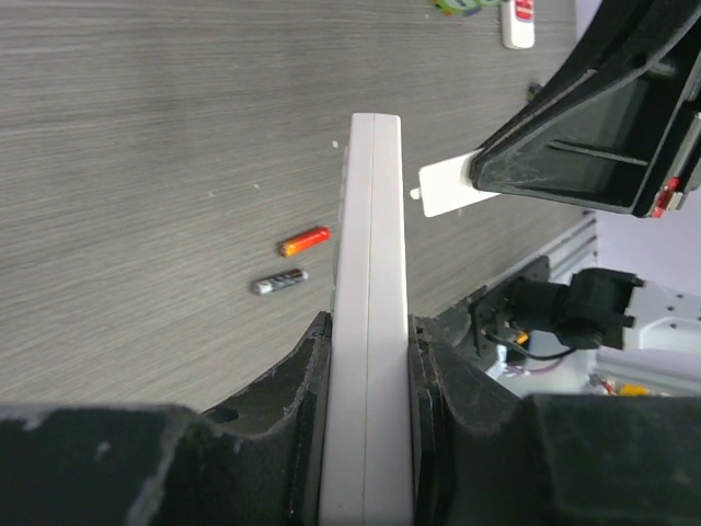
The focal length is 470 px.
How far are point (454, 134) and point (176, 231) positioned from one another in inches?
12.15

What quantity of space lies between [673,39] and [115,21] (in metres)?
0.273

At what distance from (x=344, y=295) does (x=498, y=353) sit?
51.2 centimetres

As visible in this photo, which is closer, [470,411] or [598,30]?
[470,411]

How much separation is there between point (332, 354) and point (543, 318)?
0.498 metres

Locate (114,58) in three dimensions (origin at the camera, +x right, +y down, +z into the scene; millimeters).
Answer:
(-128, -111, 266)

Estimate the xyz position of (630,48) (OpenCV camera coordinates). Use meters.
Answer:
(0.117, -0.089, 0.187)

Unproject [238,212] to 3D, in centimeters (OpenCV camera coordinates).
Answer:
(-7.5, -3.4, 32.6)

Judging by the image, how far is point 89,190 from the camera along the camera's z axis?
26.3cm

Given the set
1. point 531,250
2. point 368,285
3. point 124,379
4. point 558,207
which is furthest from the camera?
point 558,207

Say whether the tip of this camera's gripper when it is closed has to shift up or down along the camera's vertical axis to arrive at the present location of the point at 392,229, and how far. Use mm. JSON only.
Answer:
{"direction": "up", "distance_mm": 29}

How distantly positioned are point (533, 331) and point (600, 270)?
15.0cm

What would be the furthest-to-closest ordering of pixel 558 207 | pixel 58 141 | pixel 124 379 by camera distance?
1. pixel 558 207
2. pixel 124 379
3. pixel 58 141

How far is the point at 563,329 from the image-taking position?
20.67 inches

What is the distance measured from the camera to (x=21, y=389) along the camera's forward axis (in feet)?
0.823

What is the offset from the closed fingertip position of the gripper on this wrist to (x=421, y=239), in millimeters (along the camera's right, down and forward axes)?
(62, -42, 315)

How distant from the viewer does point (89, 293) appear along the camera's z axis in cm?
26.8

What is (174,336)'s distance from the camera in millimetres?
303

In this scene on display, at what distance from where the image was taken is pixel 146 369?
29.3cm

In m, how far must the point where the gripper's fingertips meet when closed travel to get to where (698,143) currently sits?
0.166

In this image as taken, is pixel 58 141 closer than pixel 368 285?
No

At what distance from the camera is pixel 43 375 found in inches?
10.11

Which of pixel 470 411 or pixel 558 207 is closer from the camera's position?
pixel 470 411

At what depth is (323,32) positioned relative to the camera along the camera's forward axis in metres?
0.361

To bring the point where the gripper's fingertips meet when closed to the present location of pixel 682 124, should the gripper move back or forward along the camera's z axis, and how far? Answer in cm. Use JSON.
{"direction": "forward", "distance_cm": 4.0}

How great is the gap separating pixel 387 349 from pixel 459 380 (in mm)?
28

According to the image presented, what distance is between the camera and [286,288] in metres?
0.359
